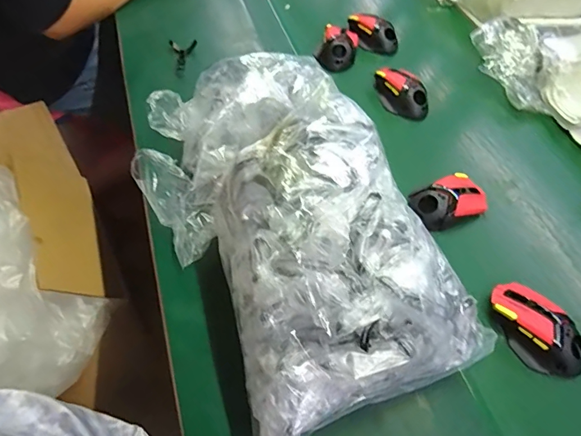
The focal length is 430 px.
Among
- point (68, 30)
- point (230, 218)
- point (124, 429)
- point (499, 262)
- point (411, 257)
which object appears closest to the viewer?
point (124, 429)

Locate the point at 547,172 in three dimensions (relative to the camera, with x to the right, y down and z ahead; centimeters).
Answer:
(43.8, -7.7, 73.1)

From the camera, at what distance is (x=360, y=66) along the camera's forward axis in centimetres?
81.9

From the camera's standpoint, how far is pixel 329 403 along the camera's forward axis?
0.384 meters

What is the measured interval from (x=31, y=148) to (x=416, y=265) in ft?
2.824

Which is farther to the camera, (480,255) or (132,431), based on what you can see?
(480,255)

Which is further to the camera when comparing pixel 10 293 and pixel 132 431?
pixel 10 293

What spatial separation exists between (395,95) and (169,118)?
365mm

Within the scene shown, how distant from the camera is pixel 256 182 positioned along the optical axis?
0.433 m

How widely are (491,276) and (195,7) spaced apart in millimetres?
730

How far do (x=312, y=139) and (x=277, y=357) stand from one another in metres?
0.213

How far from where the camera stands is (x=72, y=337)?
74.0cm

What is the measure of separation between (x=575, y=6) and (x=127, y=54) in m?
0.870

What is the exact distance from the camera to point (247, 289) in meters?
0.408

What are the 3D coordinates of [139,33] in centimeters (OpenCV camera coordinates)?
(-28.0, -34.2, 79.3)

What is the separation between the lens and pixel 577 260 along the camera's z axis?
1.881 ft

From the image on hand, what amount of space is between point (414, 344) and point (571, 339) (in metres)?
0.215

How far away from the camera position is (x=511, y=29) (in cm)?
75.6

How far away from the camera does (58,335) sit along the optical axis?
0.729 meters

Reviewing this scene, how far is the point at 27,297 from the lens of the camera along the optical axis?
0.666m

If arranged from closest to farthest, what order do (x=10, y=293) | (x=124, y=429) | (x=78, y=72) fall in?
(x=124, y=429) → (x=10, y=293) → (x=78, y=72)

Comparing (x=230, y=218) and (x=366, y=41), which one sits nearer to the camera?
(x=230, y=218)

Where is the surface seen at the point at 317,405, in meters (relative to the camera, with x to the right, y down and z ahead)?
(0.024, 0.165, 0.377)
